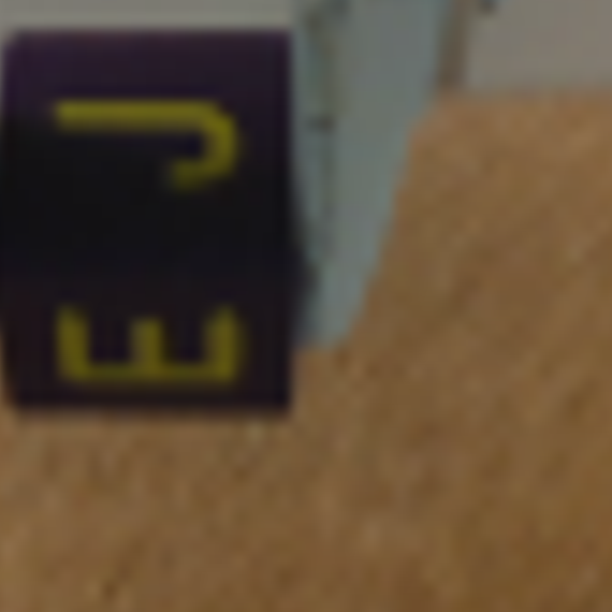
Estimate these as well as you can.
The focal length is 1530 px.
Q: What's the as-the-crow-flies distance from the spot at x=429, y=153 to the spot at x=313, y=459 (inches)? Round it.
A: 4 inches.
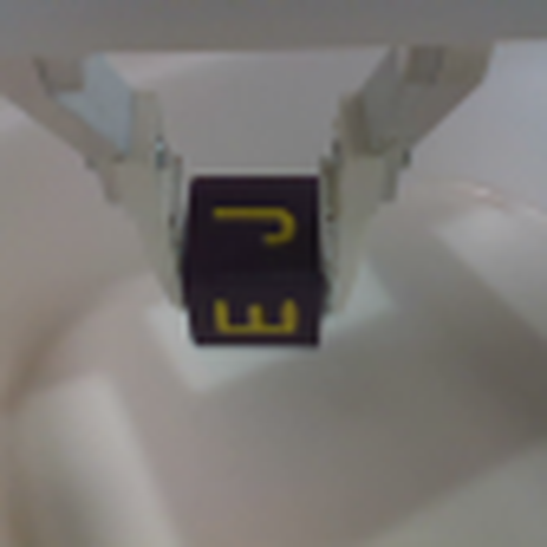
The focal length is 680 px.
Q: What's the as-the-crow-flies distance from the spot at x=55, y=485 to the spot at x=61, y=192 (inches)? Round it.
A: 5 inches.
